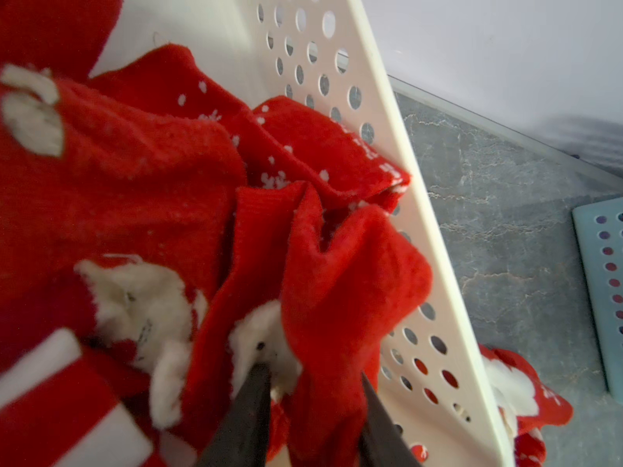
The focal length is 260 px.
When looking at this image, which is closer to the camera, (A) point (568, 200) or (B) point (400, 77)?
(B) point (400, 77)

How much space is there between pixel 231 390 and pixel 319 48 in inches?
5.03

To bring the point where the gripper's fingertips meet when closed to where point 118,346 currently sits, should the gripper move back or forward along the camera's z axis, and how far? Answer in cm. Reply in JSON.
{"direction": "back", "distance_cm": 2.1}

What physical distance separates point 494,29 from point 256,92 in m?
0.18

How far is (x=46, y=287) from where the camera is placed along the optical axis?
0.207 ft

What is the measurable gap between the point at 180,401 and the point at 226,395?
1.3cm

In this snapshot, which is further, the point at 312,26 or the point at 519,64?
the point at 519,64

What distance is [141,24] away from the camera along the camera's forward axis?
0.446 feet

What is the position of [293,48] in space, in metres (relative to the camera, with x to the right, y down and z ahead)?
(-0.010, -0.088, 0.132)

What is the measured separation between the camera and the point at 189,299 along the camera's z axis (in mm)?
80

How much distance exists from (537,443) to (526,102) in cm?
26.7

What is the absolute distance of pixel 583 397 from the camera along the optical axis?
0.895 ft

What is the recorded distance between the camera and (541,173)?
27.9 centimetres

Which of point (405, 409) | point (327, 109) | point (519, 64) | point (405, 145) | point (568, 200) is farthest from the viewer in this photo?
point (568, 200)

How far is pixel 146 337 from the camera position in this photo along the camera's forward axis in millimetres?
77

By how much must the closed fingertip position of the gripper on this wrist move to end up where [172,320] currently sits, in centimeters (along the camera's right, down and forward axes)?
(-3.8, -2.5, -1.8)

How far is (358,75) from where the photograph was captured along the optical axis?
10.1 cm

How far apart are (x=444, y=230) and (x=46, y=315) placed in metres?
0.23

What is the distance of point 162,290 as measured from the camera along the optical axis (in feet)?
0.25

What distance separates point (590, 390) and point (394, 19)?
0.38 metres

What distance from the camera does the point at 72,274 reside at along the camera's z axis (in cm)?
6.6

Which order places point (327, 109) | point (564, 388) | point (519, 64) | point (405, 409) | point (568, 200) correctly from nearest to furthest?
point (327, 109), point (405, 409), point (519, 64), point (564, 388), point (568, 200)

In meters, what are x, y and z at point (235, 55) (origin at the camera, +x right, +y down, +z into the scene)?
(-0.046, -0.101, 0.157)

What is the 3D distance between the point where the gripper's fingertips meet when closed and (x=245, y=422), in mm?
35

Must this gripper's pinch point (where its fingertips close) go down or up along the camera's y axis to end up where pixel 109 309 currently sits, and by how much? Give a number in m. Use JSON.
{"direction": "up", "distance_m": 0.029}

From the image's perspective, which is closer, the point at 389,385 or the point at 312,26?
the point at 312,26

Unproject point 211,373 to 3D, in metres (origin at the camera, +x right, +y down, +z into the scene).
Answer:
(-0.030, 0.039, 0.078)
